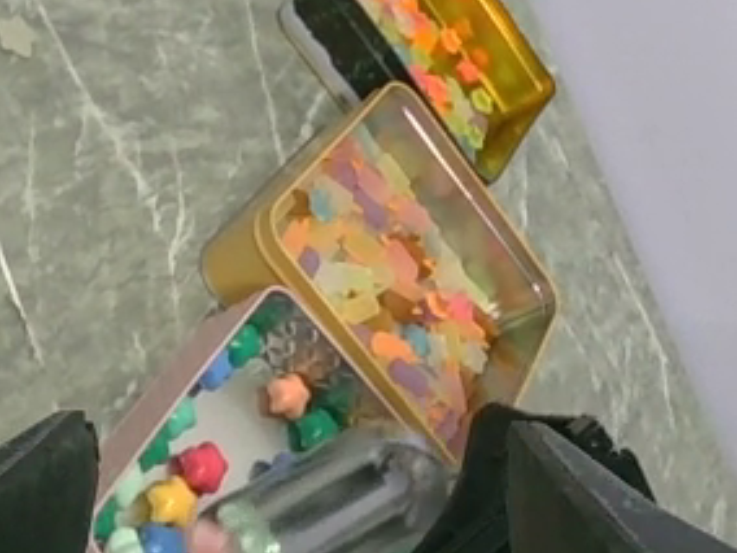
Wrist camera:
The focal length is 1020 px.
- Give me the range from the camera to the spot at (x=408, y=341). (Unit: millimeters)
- 607 millimeters
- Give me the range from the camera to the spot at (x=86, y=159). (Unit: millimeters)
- 498 millimeters
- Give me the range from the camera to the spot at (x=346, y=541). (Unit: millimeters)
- 456 millimeters
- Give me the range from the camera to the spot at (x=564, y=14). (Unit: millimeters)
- 956 millimeters
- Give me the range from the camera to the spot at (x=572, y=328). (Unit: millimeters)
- 772 millimeters
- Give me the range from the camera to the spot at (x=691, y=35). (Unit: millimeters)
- 890 millimeters
